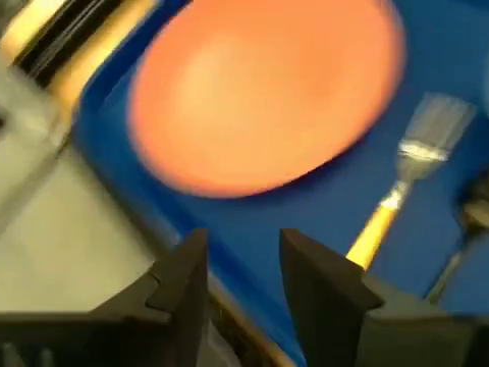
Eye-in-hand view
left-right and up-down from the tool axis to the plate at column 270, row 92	4 cm right, 3 cm up.
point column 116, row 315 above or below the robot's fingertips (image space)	Below.
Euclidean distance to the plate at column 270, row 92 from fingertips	23 cm.
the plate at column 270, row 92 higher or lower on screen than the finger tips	Higher.
